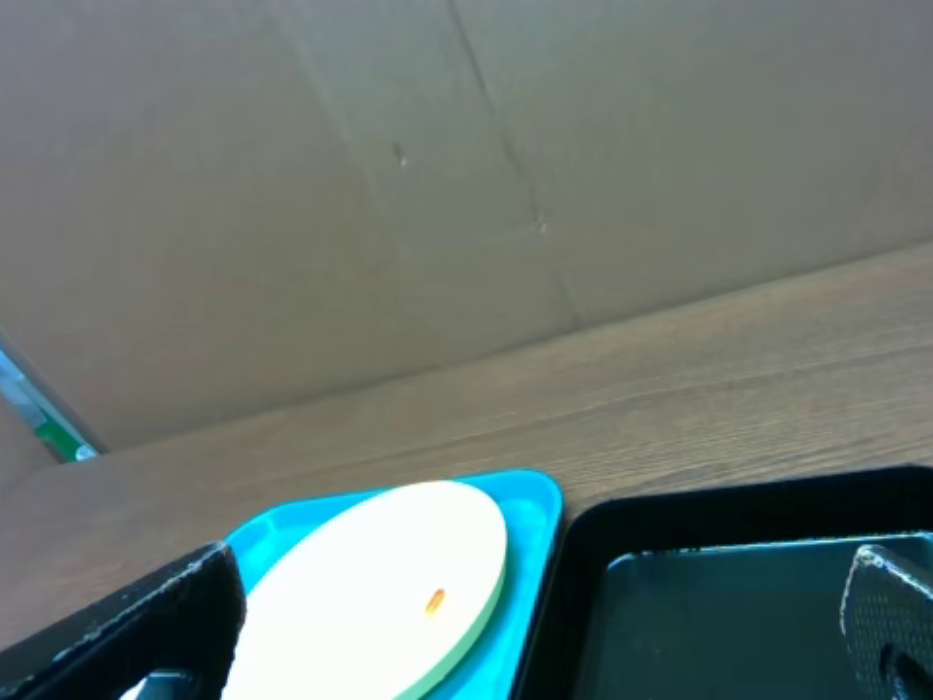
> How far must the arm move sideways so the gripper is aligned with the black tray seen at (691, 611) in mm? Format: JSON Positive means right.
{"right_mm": 70}
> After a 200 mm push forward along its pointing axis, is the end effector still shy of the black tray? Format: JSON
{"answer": false}
